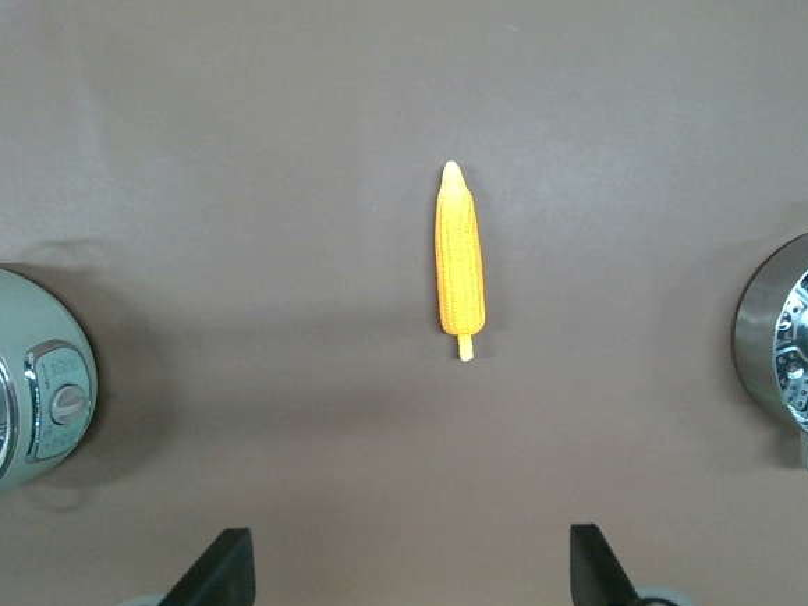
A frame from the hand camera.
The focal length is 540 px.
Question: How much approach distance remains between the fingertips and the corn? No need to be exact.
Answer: The axial distance from the jaws to the corn is 0.40m.

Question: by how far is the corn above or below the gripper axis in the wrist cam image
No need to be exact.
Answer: According to the wrist camera, the corn sits relative to the claw's center line at 0.11m up.

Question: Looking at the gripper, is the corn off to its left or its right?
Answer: Relative to my fingers, the corn is on my right.

